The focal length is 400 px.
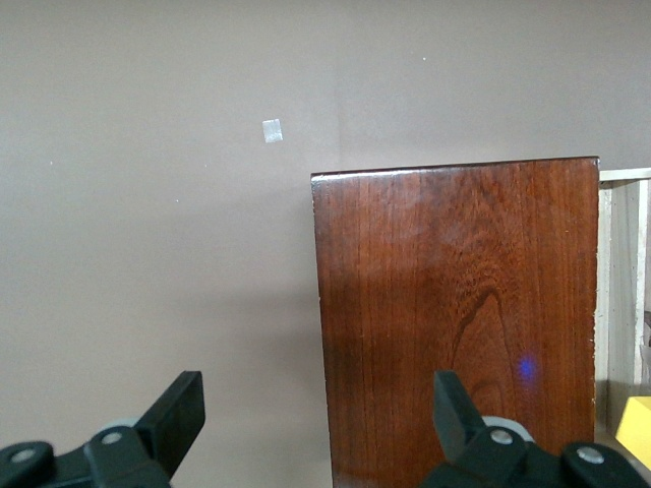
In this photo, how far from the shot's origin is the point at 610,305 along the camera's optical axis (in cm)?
44.4

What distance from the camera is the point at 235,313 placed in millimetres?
574

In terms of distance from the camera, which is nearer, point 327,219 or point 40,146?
point 327,219

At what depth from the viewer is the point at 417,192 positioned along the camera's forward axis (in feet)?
1.136

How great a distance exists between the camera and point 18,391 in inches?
23.31

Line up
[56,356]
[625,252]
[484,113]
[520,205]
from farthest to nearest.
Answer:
[56,356], [484,113], [625,252], [520,205]

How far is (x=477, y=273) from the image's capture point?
0.356 m

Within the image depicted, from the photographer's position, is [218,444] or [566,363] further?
[218,444]

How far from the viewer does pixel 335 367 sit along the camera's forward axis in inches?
14.44

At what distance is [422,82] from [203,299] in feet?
1.414

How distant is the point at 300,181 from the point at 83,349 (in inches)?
16.07

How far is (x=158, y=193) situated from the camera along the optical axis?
1.811ft

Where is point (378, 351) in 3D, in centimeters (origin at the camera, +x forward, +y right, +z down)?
(36.5, 4.7, 9.5)

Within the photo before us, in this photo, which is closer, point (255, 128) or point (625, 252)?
point (625, 252)

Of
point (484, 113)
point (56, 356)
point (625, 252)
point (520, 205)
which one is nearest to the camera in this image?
point (520, 205)

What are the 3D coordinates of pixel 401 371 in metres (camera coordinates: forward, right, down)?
(0.367, 0.068, 0.115)

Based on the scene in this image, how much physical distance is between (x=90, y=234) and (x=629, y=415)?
2.301 ft

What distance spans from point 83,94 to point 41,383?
0.431 m

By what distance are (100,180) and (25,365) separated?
0.999 feet

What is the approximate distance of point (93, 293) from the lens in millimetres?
571

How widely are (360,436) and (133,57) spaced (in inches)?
21.64

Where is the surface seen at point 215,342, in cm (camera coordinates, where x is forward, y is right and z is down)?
(58.0, -16.7, 13.8)

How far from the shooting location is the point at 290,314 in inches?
22.58
